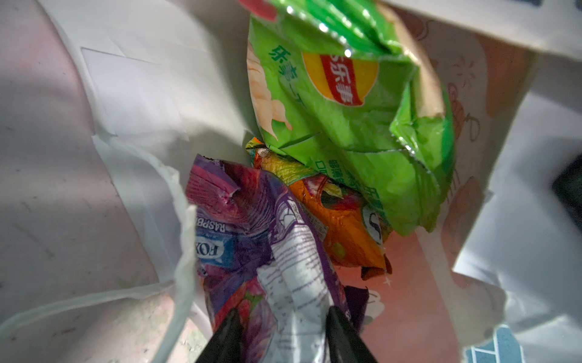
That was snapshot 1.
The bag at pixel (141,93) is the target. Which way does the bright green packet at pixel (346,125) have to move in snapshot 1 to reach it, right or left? left
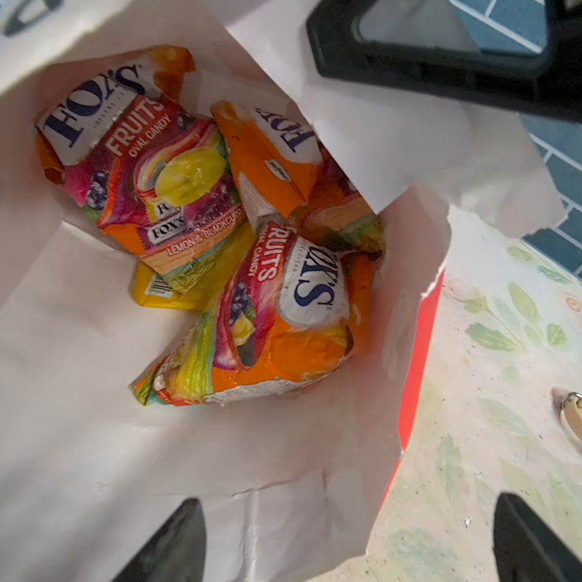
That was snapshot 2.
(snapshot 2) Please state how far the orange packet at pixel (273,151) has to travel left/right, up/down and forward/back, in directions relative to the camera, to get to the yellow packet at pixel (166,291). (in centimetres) left by 8.6, down by 7.7, forward by 5.2
